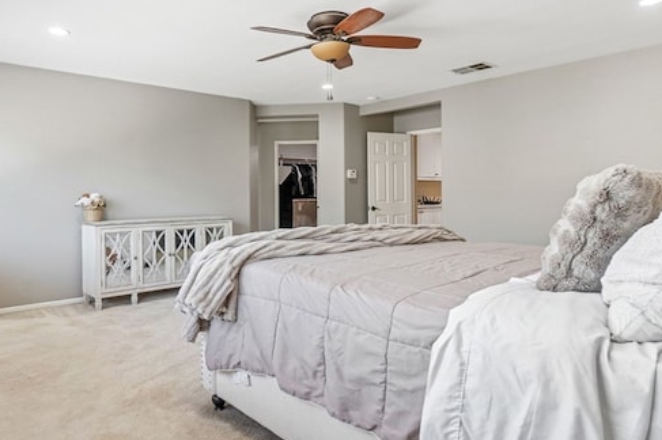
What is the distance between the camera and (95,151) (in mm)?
4457

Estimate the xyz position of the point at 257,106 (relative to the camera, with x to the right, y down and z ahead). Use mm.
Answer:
(-1034, -1588, 5953)

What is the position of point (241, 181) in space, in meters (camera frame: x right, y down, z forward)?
(-1.19, -0.51, 5.64)

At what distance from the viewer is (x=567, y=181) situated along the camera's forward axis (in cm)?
446

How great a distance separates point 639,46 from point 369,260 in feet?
11.6

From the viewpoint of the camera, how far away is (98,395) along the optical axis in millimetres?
2357

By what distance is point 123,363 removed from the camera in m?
2.81

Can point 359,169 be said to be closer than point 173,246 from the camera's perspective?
No

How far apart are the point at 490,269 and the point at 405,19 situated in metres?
2.03

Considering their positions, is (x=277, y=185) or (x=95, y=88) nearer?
(x=95, y=88)

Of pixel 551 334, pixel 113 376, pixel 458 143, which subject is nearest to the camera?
pixel 551 334

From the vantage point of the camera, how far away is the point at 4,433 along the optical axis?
198cm

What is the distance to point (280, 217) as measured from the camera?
25.4 ft

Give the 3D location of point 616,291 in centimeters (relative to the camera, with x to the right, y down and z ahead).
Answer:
(68, 17, 112)

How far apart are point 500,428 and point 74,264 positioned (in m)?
4.47

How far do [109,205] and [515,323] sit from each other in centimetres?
448

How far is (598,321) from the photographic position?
1.10 metres

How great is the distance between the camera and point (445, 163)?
5456mm

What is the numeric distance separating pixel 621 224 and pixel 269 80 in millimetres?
4097

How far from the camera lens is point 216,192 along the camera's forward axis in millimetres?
5444

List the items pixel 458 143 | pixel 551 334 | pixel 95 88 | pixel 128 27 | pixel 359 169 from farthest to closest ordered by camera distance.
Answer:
pixel 359 169 > pixel 458 143 > pixel 95 88 > pixel 128 27 > pixel 551 334

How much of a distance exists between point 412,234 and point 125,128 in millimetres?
3479

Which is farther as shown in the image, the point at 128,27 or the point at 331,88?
the point at 331,88
